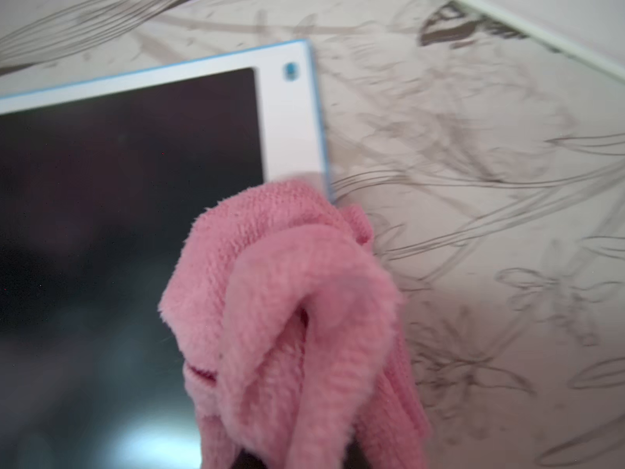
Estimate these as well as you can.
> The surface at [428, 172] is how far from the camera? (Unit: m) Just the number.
0.127
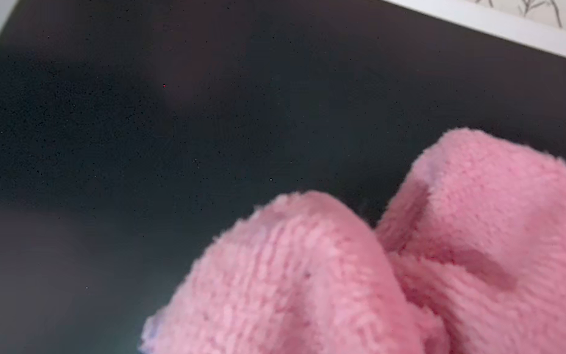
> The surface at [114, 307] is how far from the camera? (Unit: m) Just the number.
0.127
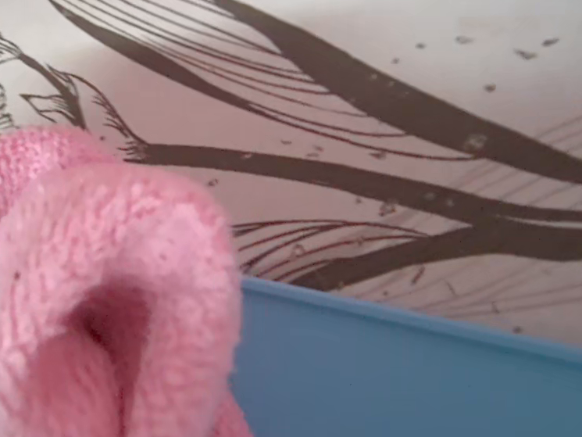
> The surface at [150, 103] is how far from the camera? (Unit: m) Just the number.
0.148
